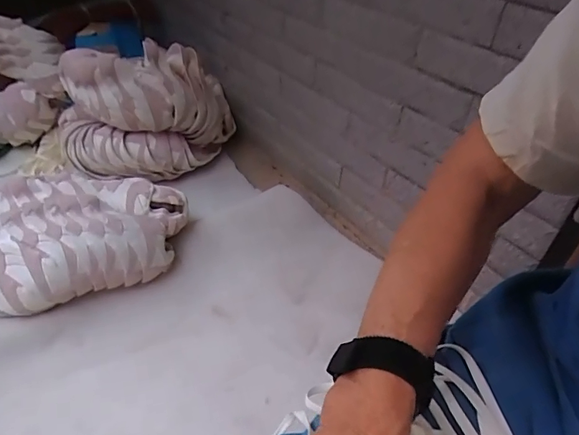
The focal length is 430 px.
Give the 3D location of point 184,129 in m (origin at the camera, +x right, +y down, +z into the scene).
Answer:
(-0.274, -0.230, 1.133)

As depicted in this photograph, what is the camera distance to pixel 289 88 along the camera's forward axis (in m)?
1.078

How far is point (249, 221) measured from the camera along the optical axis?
1019mm

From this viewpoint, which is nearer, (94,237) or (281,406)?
(281,406)

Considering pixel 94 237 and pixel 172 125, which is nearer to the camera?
pixel 94 237

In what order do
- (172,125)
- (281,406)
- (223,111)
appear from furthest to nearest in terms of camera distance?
(223,111), (172,125), (281,406)

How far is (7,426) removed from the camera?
2.158ft

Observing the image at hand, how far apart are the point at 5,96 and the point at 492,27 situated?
131.2cm

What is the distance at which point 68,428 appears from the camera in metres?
0.665

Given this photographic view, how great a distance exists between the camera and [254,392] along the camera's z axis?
28.63 inches

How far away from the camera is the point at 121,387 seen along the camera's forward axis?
2.351 feet

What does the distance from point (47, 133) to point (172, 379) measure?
35.95 inches

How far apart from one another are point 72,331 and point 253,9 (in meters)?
0.785

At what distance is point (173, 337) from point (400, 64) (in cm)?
63.8

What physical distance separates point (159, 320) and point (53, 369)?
0.186 metres

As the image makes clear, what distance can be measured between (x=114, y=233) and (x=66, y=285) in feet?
0.393

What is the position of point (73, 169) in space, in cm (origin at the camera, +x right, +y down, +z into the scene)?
(-59.0, -13.0, 118.8)

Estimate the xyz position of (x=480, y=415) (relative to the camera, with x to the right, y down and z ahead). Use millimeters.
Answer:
(138, 143, 313)

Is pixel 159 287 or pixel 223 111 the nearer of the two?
pixel 159 287

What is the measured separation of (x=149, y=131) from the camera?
1096 millimetres

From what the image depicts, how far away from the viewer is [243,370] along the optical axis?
29.90 inches

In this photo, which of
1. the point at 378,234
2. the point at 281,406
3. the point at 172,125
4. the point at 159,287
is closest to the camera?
the point at 281,406

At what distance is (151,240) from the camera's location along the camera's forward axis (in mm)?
840
